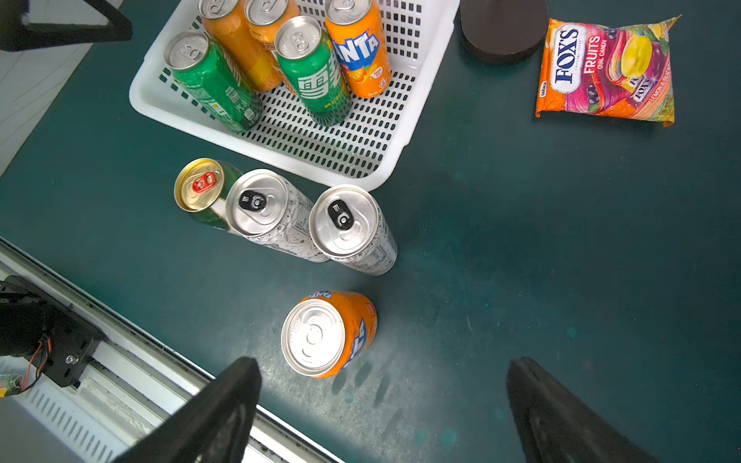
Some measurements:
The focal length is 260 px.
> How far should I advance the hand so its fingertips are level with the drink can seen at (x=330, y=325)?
9.2 centimeters
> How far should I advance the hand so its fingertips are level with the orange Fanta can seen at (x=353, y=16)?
28.5 centimeters
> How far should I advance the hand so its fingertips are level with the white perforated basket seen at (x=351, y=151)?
32.1 centimeters
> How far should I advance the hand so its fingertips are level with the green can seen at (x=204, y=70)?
28.5 centimeters
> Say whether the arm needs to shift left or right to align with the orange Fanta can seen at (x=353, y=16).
left
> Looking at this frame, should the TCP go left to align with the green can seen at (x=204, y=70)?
yes
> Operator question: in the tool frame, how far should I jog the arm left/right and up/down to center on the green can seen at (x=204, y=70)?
left 20.7 centimeters, up 10.6 centimeters
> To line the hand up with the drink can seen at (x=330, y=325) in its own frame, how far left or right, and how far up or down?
left 3.9 centimeters, down 7.2 centimeters
